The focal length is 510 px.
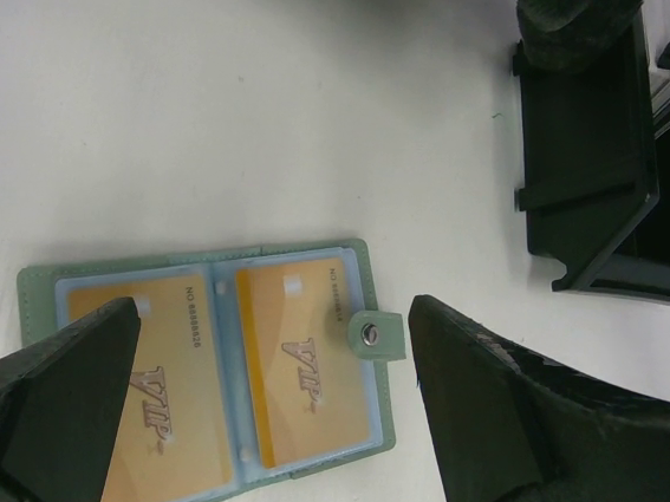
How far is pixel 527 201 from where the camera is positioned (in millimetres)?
317

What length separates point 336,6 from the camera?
27.9 centimetres

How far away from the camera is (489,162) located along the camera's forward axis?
0.318 m

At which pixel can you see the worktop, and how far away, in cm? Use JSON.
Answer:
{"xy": [125, 102], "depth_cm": 21.5}

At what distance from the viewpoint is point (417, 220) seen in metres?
0.284

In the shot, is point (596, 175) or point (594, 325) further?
point (594, 325)

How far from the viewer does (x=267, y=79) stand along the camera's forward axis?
25.2 centimetres

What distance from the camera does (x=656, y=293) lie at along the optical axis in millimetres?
318

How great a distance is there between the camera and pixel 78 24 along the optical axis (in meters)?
0.210

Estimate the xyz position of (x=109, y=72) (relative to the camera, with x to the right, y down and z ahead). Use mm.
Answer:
(-99, -78, 213)

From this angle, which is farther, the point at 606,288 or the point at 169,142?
the point at 606,288

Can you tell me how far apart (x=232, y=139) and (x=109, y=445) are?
156mm

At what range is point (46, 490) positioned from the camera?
8.5 centimetres

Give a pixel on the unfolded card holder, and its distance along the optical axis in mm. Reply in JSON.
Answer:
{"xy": [227, 367], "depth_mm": 209}

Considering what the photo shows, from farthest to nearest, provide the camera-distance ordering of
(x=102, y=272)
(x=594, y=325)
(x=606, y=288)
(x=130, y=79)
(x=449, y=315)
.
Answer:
(x=594, y=325) → (x=606, y=288) → (x=130, y=79) → (x=102, y=272) → (x=449, y=315)

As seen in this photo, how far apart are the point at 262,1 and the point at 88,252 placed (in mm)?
155

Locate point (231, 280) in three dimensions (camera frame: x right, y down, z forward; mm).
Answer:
(-45, 13, 217)

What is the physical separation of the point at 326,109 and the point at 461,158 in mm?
90

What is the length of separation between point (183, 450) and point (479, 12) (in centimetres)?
30.8
